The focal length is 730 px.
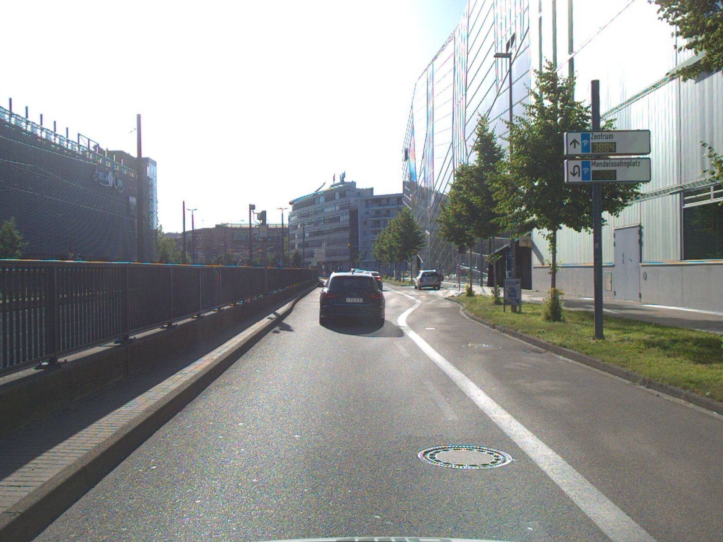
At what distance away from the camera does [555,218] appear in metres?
19.9

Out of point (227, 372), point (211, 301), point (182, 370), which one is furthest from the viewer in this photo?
point (211, 301)

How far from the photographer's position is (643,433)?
22.7 ft

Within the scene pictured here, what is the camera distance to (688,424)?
739 centimetres

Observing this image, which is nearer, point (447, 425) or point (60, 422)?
point (60, 422)

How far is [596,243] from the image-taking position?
3193 centimetres

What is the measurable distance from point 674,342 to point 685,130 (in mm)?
12078

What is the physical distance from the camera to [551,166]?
63.9 ft

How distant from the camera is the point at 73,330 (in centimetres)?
767

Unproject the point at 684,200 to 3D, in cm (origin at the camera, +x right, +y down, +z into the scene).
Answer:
(1047, -218, 2370)

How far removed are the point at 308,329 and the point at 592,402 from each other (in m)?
11.0

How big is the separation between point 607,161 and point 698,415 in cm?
877

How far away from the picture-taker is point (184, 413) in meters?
7.73

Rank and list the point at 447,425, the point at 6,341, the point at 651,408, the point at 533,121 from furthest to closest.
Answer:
the point at 533,121, the point at 651,408, the point at 447,425, the point at 6,341

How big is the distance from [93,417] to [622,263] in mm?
25619

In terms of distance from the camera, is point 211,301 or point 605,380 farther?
point 211,301

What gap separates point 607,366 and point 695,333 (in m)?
4.87

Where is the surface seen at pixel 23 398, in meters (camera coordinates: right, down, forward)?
(-2.83, 1.02, 6.08)

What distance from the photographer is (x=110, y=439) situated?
5.97m

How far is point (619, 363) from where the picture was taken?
1143 cm

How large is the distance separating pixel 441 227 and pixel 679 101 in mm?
17479

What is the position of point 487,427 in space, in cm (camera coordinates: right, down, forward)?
(124, 146, 715)

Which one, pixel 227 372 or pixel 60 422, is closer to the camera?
pixel 60 422
